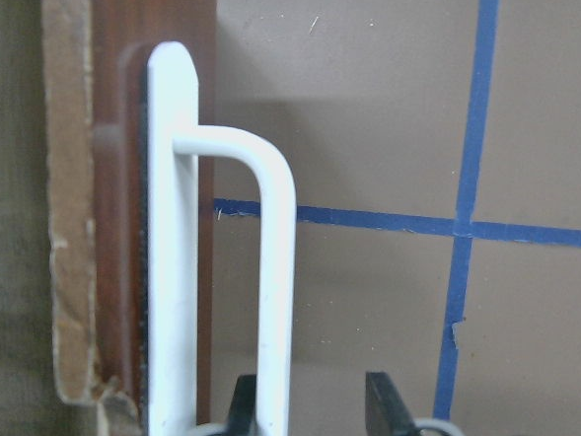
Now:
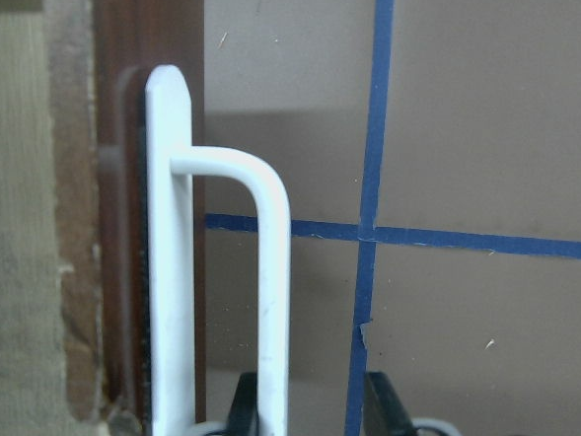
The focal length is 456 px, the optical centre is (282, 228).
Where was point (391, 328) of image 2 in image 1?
[485, 329]
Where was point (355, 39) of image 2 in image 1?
[457, 23]
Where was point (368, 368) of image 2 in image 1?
[459, 369]
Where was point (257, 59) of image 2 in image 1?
[350, 44]
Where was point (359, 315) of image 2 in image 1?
[451, 313]
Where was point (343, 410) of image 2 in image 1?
[430, 412]
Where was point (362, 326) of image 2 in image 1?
[454, 325]
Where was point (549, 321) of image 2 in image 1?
out of view
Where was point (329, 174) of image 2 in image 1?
[424, 165]
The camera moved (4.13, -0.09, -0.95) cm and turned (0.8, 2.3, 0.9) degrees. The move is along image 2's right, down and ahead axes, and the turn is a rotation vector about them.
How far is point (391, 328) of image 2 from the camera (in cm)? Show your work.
Same point in image 1: (485, 329)
Lens distortion: small
Without the rotation = (485, 329) rotated by (-0.8, -2.3, -0.9) degrees = (466, 331)
Parallax in x = 466 - 391 = 75 px
Pixels from centre = 466 - 282 = 184 px
Depth = (focal length × move right - pixels from centre × move ahead) / parallax = (456 × 4.13 - 184 × (-0.95)) / 75 = (1883.28 - (-174.8)) / 75 = 2058.08 / 75 = 27.4 cm
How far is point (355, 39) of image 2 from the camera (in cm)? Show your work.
Same point in image 1: (457, 23)
Lens distortion: small
Without the rotation = (457, 23) rotated by (-0.8, -2.3, -0.9) degrees = (432, 31)
Parallax in x = 432 - 355 = 77 px
Pixels from centre = 432 - 282 = 150 px
Depth = (focal length × move right - pixels from centre × move ahead) / parallax = (456 × 4.13 - 150 × (-0.95)) / 77 = (1883.28 - (-142.5)) / 77 = 2025.78 / 77 = 26.3 cm
